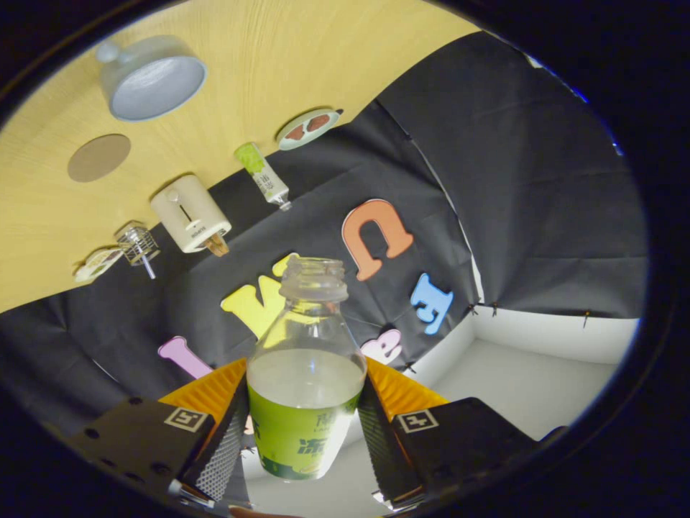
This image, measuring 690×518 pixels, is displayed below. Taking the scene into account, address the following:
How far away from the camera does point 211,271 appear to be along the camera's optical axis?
0.69 metres

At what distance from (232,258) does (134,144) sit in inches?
22.35

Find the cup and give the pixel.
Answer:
(152, 78)

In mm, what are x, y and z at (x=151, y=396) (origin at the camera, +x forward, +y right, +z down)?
(559, -833, 728)

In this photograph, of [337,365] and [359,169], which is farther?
[359,169]

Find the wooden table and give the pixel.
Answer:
(244,93)

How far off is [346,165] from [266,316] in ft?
2.38

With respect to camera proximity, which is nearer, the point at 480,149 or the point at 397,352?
the point at 480,149

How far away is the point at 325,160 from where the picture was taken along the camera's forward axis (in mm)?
783

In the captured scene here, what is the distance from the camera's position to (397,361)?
109.9 centimetres

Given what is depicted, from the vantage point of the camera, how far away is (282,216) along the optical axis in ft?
2.53

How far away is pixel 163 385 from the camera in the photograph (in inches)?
23.93

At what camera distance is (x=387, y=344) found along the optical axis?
104.0 centimetres

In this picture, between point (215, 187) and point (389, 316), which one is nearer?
point (215, 187)

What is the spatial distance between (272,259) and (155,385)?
0.86 metres

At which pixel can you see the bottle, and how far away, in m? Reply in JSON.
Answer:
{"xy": [305, 374], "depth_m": 0.090}

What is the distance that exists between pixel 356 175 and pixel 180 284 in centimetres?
79.7

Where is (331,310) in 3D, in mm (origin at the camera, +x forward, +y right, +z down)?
(108, -6, 28)

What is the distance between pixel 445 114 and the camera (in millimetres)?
620

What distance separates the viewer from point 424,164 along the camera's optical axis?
36.78 inches
